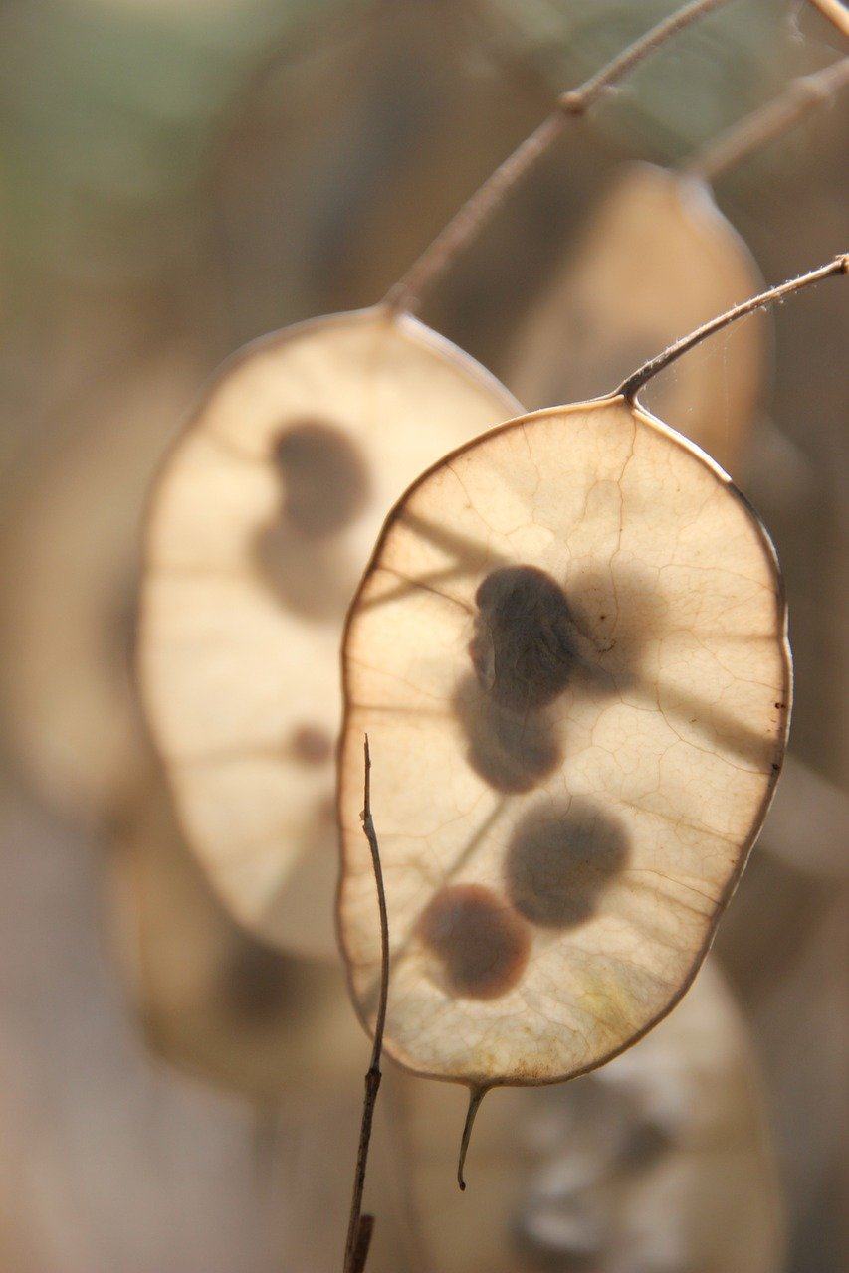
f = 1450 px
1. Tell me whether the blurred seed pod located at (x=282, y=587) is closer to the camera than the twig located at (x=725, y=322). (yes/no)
no
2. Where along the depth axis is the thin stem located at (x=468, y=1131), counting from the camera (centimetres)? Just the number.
8.3
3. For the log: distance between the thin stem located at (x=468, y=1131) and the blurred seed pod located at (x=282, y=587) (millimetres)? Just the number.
48
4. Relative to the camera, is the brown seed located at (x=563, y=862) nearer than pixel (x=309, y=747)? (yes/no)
yes
